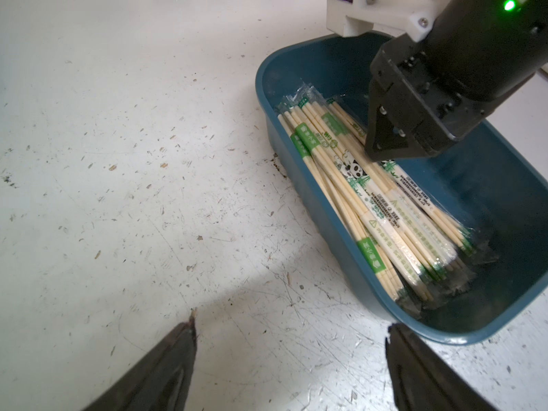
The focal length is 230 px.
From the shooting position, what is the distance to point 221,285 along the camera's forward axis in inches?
7.40

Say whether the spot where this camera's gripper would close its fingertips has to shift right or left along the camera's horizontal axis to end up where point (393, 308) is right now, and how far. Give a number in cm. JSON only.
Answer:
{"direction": "right", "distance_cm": 5.7}

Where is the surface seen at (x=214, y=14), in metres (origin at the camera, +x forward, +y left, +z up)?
(0.339, 0.085, 0.259)

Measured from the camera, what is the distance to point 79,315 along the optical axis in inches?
7.05

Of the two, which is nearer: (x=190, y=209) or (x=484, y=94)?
(x=484, y=94)

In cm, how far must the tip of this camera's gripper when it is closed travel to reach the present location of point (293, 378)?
9.4

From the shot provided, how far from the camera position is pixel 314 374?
16.3 cm

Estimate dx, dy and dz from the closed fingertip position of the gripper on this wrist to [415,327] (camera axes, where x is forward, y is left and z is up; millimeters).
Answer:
(21, -67, -11)

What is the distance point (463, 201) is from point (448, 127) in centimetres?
14.1

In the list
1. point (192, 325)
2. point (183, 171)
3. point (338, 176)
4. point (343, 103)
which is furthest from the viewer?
point (343, 103)

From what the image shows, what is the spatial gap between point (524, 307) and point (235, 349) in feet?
0.603

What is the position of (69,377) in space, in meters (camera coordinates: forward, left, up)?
(0.164, 0.134, -0.106)

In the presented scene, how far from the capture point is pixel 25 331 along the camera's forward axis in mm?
175

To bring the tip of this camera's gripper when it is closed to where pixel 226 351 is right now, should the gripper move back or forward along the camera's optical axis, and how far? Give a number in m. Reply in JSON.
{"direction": "forward", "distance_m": 0.074}

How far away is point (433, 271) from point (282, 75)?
216 millimetres

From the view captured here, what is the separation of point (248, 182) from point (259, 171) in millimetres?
16

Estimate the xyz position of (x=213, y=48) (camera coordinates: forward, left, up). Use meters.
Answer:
(0.306, 0.077, 0.192)

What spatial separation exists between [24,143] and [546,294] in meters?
0.499

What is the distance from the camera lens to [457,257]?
191 mm

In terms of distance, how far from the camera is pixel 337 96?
27.2 centimetres

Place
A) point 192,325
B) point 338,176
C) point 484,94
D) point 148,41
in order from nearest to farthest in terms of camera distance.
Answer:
1. point 484,94
2. point 192,325
3. point 338,176
4. point 148,41

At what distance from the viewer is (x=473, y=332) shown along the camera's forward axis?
116 millimetres

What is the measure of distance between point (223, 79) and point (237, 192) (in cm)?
14.7

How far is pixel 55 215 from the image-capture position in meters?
0.210

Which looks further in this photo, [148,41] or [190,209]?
[148,41]

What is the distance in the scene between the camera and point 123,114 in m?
0.257

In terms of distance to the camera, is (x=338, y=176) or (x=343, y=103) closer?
(x=338, y=176)
